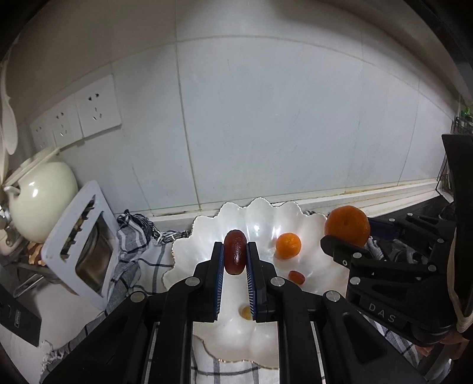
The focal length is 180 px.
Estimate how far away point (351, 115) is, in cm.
27.0
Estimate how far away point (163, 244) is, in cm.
34.3
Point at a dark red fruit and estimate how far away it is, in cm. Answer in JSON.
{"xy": [235, 255], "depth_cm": 11.5}
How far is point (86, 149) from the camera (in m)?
0.244
